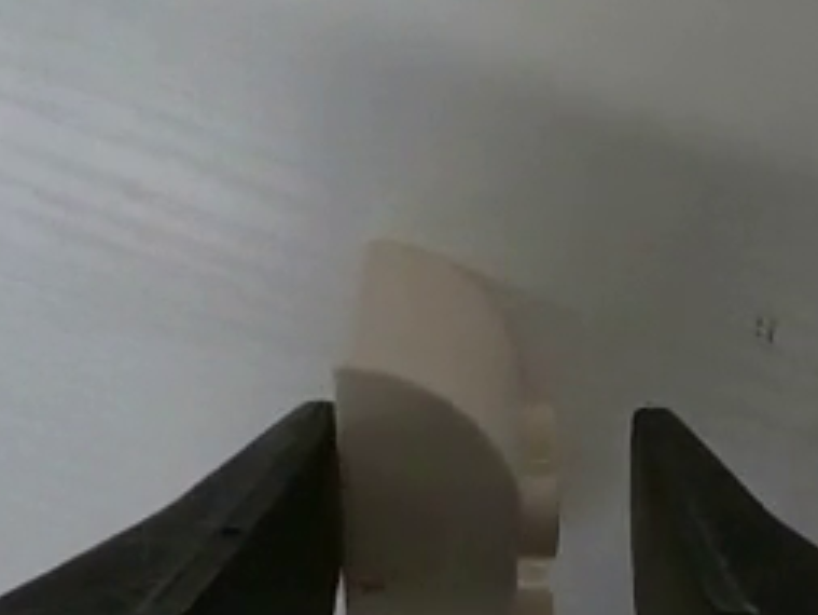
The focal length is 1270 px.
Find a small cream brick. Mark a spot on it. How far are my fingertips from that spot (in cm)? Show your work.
Where the fingertips would meet: pixel (483, 436), depth ≈ 14.9 cm
Small cream brick: pixel (434, 525), depth ≈ 13.5 cm
Forward = object depth - fingertip depth = 13.5 - 14.9 = -1.4 cm
Right of the fingertips ≈ -0.5 cm
Down from the fingertips ≈ 0.8 cm
Total distance = √(forward² + right² + down²) = √((-1.4)² + (-0.5)² + 0.8²) = 1.7 cm
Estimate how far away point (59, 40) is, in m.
0.143
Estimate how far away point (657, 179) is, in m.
0.151
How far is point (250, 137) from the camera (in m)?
0.149
